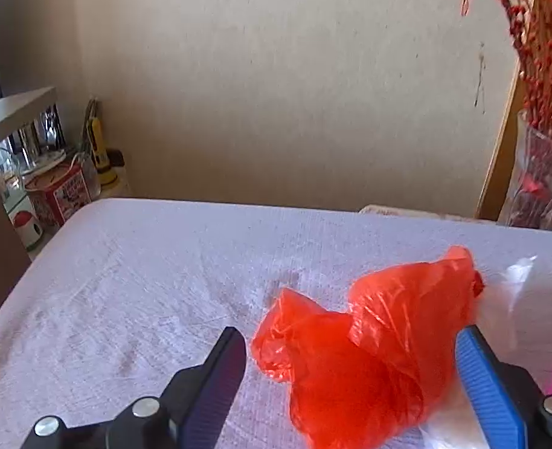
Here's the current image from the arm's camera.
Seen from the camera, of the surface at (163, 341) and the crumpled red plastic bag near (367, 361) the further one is the surface at (163, 341).
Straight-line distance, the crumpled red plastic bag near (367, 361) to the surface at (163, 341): 5.5 inches.
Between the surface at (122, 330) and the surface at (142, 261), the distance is 2.5 inches.
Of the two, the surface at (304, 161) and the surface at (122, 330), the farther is the surface at (304, 161).
